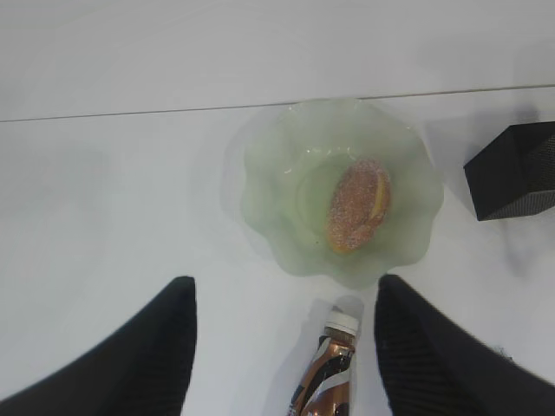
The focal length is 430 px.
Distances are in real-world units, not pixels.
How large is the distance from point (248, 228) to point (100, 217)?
0.17 metres

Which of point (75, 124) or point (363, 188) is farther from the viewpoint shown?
point (75, 124)

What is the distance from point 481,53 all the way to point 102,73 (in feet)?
1.67

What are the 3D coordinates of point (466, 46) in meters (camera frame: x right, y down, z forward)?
(0.258, -0.202, 0.589)

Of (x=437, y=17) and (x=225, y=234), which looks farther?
(x=437, y=17)

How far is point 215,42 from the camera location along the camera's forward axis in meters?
0.58

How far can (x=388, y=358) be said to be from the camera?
0.353 ft

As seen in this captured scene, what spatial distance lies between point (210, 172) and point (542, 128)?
366mm

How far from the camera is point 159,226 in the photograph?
501 mm

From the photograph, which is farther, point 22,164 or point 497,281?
point 22,164

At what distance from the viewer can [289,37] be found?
23.16 inches

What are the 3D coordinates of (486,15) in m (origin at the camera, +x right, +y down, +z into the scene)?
(0.294, -0.252, 0.607)

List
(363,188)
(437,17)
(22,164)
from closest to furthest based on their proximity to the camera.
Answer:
(363,188)
(22,164)
(437,17)

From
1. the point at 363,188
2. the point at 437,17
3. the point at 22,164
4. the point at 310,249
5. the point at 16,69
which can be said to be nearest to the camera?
the point at 363,188

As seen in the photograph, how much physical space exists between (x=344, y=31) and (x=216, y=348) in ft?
1.45

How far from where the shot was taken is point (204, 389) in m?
0.45

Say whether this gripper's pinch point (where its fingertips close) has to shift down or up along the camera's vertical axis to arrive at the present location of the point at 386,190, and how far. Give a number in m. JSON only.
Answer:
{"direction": "up", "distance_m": 0.035}

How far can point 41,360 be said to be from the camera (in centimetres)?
45.3

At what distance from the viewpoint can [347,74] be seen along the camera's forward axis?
57.2cm

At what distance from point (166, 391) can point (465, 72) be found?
1.945 feet

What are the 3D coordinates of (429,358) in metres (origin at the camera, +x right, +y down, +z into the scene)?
(0.029, 0.032, 0.082)

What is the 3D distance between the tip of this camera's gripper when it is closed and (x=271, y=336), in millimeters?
365

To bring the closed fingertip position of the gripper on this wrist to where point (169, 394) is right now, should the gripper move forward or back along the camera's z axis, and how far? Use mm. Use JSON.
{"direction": "back", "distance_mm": 25}

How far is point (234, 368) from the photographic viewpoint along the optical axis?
0.45m

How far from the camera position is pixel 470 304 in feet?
1.57

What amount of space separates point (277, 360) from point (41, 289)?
0.27 m

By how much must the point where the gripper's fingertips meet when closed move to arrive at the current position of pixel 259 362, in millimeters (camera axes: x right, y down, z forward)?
(-22, 148, 335)
